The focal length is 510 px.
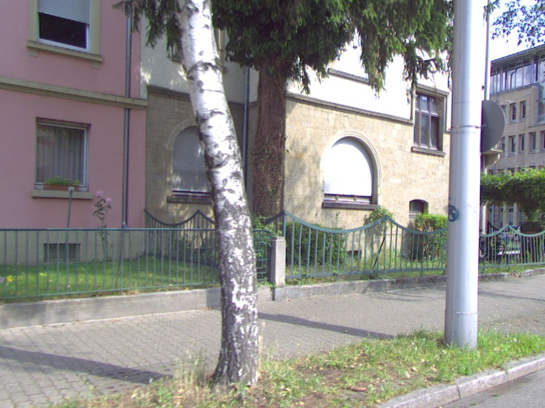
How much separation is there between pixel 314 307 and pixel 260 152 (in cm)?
333

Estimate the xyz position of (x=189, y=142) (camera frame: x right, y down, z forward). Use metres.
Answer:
(-2.27, -1.64, 14.22)

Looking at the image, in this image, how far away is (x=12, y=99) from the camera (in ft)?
37.6

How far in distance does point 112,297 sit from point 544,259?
44.4 feet

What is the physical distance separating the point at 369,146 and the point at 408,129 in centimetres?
184

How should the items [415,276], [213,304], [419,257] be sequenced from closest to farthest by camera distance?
[213,304] → [419,257] → [415,276]

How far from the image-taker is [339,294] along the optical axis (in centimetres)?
899

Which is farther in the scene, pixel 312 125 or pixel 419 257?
pixel 312 125

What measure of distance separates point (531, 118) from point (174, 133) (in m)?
46.5

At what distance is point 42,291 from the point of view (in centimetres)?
698

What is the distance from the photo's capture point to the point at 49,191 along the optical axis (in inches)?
468

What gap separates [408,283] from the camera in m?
10.1

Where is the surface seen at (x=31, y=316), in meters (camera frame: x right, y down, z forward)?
(-2.84, 1.28, 6.08)

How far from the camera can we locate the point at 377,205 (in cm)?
1548

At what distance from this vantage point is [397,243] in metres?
15.9

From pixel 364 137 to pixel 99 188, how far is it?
7560mm

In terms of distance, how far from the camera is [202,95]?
12.7 feet

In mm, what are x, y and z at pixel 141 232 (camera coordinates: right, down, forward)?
(-1767, 373, 6936)

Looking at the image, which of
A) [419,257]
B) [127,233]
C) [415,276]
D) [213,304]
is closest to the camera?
[127,233]

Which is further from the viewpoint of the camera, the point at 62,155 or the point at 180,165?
the point at 180,165

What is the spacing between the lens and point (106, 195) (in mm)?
12610

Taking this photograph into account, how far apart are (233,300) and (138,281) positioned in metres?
1.56
